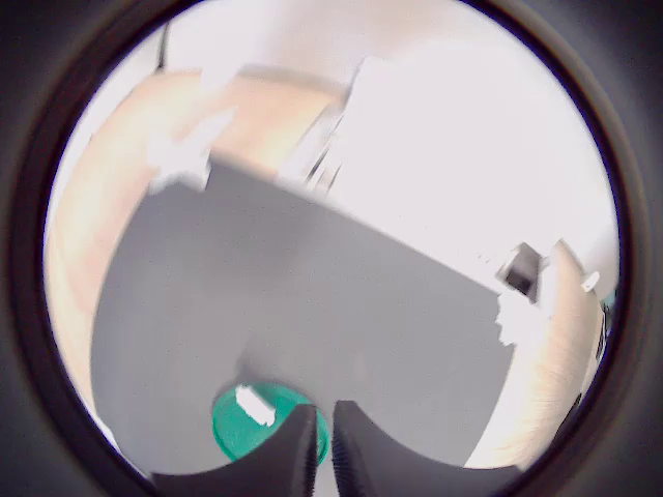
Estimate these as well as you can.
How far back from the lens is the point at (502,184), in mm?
around 253 mm
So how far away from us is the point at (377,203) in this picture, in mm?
around 272 mm
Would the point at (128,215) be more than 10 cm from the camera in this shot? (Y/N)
Y
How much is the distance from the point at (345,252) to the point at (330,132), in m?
around 0.132 m
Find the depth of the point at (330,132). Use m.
around 0.273 m
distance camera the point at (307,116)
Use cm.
around 27.1 cm
